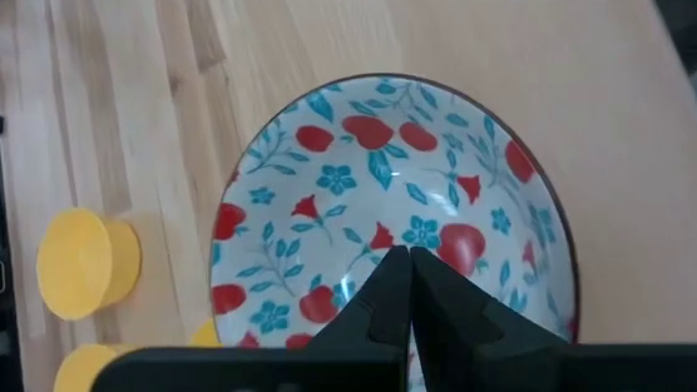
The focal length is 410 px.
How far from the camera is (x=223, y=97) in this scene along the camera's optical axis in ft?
1.453

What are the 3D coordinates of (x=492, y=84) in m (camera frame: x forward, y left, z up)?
(0.186, -0.067, 0.052)

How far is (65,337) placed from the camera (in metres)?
0.514

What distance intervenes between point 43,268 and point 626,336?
553 millimetres

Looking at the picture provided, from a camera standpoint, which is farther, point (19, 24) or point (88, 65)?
point (19, 24)

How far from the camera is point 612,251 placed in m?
0.161

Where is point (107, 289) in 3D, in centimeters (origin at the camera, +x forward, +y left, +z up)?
(43.2, 25.0, -9.7)

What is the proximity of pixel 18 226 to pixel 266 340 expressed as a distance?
59.1 centimetres

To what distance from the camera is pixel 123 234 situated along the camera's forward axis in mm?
458

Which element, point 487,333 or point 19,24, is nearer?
point 487,333

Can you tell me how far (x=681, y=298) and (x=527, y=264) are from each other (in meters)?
0.083

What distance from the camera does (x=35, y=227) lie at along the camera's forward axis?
1.816 ft

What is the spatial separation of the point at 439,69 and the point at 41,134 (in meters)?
0.587

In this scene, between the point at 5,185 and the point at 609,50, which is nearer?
the point at 609,50

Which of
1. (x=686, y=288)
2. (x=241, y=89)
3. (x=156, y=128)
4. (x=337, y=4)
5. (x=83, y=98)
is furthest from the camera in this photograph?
(x=83, y=98)

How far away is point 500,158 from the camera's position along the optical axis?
0.381ft

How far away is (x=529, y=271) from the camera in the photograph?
11.9 cm

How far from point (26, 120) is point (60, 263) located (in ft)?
0.797

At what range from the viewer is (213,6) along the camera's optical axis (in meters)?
0.459

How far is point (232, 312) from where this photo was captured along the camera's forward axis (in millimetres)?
148

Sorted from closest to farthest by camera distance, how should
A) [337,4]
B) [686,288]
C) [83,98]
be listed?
[686,288] < [337,4] < [83,98]

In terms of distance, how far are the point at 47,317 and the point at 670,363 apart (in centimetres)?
65.8

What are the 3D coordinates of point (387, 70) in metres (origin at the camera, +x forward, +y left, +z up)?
(0.208, -0.021, 0.065)
